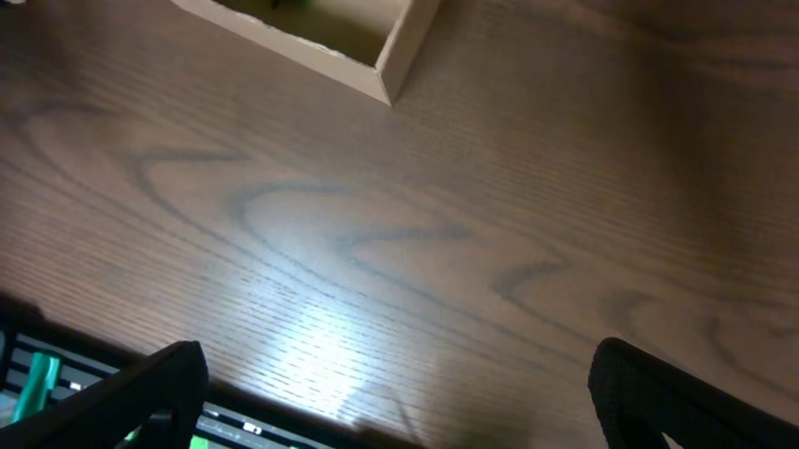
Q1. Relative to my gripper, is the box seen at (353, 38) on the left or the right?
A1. left

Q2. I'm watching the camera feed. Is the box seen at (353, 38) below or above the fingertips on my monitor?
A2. above

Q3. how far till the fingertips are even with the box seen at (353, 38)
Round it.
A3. 28 cm

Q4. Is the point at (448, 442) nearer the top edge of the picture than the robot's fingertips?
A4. no

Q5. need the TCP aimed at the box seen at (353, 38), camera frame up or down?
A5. up

